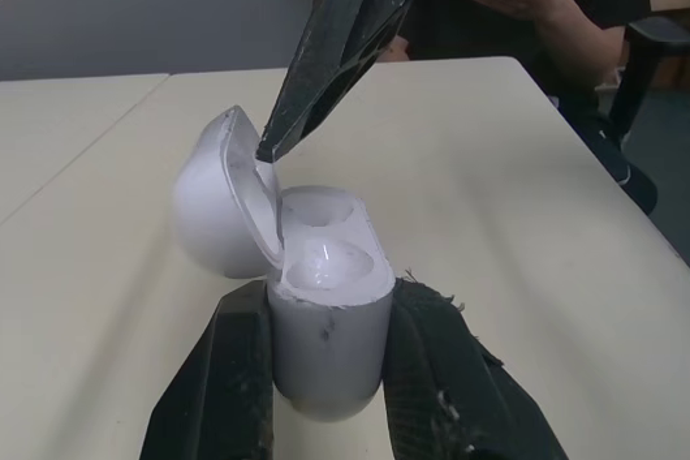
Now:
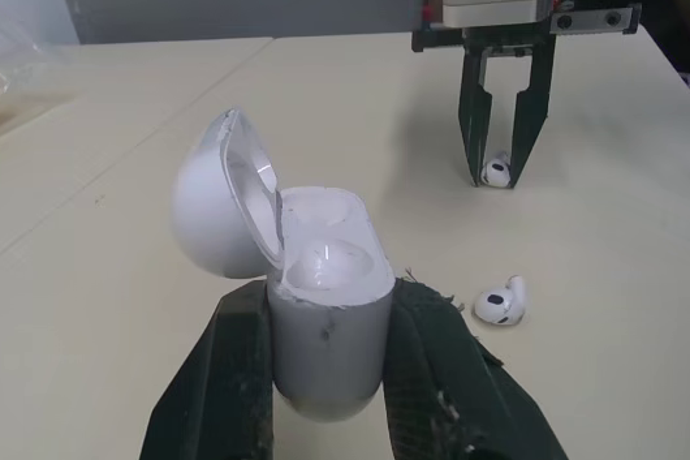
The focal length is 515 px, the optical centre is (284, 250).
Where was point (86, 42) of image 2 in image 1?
out of view
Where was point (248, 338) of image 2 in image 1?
on the gripper
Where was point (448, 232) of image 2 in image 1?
hidden
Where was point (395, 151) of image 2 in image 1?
hidden
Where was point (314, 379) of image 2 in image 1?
on the gripper
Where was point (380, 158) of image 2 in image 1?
hidden
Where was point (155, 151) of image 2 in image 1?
[46, 208]
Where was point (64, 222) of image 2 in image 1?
out of view
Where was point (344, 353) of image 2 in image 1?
on the gripper
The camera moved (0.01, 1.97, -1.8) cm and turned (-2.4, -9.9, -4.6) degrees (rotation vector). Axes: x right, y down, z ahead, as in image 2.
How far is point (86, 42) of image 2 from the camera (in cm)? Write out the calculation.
In image 1: out of view, so can't triangulate
Depth by eye ≈ 82.7 cm
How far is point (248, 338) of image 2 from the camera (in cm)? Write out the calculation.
In image 1: it moves with the camera, so can't triangulate
Depth by eye ≈ 7.4 cm
